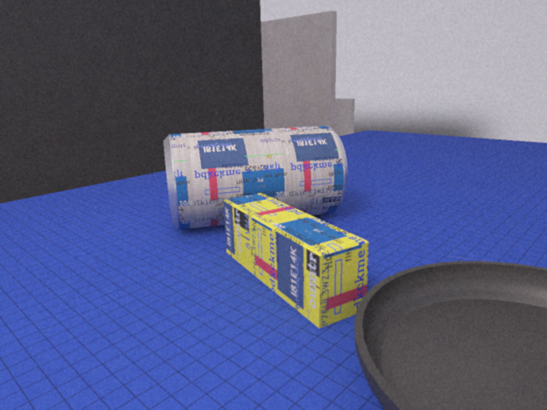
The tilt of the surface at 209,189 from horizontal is 87 degrees.
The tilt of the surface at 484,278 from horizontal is 69 degrees.
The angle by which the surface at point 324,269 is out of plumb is 0 degrees.
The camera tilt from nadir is 73 degrees.
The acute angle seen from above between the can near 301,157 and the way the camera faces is 76 degrees.
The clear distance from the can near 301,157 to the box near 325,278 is 0.7 inches.
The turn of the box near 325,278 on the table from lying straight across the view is 60 degrees.
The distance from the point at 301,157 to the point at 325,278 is 4.9 inches.
